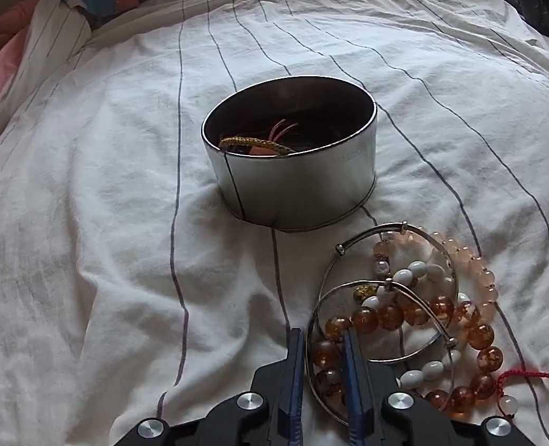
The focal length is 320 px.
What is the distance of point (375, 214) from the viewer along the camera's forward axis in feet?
0.56

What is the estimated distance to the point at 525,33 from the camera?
0.47 metres

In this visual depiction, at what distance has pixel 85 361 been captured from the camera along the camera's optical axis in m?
0.11

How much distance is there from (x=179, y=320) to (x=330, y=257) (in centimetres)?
7.5

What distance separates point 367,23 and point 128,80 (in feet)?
1.31

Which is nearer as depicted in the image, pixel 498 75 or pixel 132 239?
pixel 132 239

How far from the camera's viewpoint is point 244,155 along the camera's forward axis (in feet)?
0.49

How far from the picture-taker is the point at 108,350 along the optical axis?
0.11m

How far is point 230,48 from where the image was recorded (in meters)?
0.41

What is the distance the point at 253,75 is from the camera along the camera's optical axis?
1.018ft

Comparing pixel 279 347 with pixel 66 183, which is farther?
pixel 66 183

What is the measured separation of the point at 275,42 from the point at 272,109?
0.27m

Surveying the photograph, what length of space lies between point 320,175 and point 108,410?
14.0 centimetres

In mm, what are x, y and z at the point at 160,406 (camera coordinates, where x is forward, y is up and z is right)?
(106, -69, -47)

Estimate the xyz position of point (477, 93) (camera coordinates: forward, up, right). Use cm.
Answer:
(24.4, 12.9, 18.4)

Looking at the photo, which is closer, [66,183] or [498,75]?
[66,183]

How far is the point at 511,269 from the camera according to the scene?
0.13 meters

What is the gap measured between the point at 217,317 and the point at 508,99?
0.31 metres

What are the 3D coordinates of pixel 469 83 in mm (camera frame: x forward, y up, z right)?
(260, 146, 187)

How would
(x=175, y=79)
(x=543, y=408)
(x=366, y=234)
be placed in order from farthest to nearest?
(x=175, y=79) → (x=366, y=234) → (x=543, y=408)

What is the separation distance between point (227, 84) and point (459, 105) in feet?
0.70

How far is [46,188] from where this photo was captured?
0.669 feet

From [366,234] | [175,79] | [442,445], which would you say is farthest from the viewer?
[175,79]
